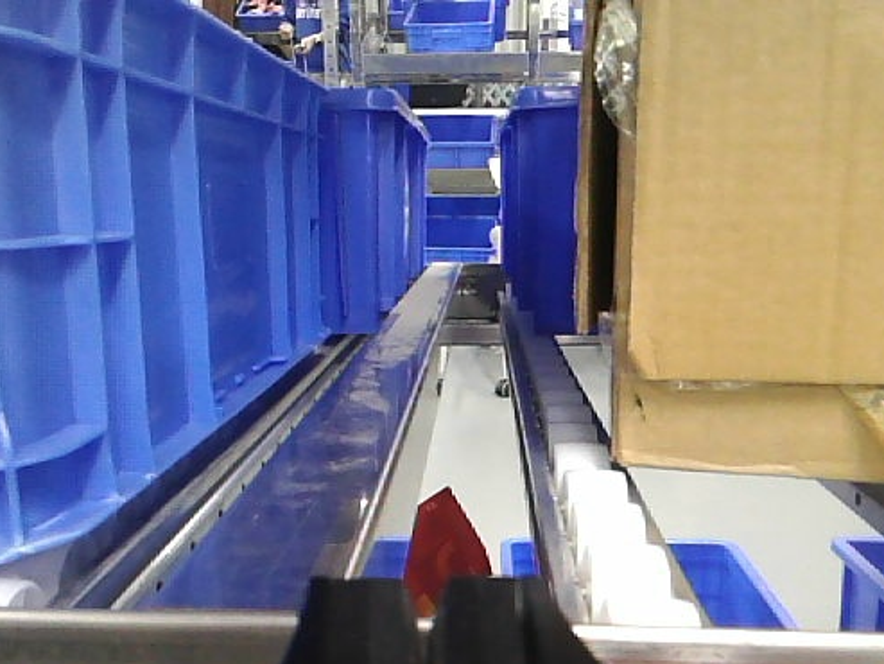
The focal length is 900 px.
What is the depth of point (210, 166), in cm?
37.1
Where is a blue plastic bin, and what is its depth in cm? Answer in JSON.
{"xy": [373, 180], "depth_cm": 61.5}
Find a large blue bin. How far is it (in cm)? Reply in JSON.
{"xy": [86, 196], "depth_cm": 25.8}
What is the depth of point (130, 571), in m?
0.279
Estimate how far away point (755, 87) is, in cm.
27.8
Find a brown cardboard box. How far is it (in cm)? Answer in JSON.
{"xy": [807, 216], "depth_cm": 28.4}
